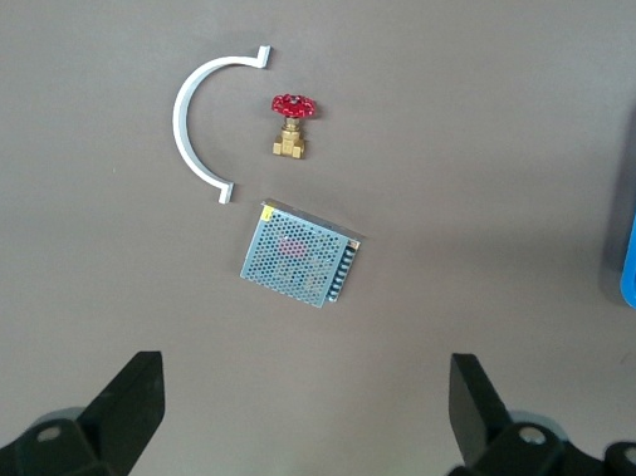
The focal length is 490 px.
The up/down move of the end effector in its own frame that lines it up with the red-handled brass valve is 13.0cm up.
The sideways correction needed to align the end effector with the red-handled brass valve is 4.2cm left.
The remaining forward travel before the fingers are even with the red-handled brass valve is 41.0cm.
